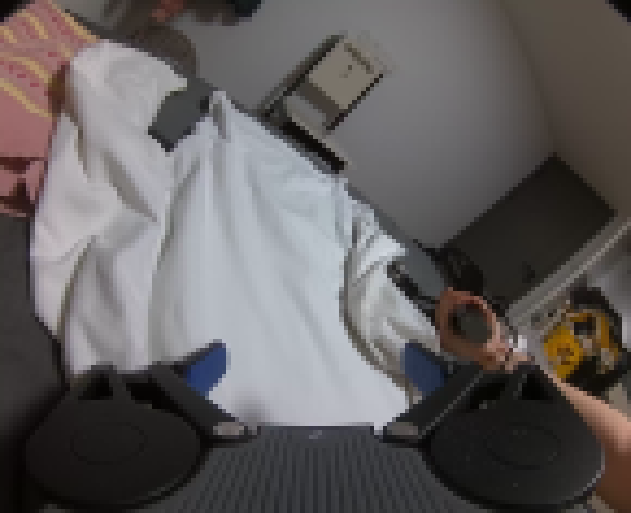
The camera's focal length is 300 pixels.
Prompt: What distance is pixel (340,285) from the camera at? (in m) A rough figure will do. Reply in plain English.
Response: The distance from the camera to pixel (340,285) comes out to 0.32m.

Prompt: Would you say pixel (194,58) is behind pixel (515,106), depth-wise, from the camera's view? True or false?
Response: False

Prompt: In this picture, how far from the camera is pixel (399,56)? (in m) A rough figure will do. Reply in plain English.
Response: The camera is separated from pixel (399,56) by 1.32m.

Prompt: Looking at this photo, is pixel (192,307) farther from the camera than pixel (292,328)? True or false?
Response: False

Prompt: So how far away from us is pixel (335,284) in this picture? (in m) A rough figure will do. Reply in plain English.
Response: From the lens, pixel (335,284) is about 0.31m away.

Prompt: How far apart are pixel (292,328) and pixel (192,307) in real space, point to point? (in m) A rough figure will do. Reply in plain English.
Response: As the crow flies, pixel (292,328) to pixel (192,307) is 0.09m.

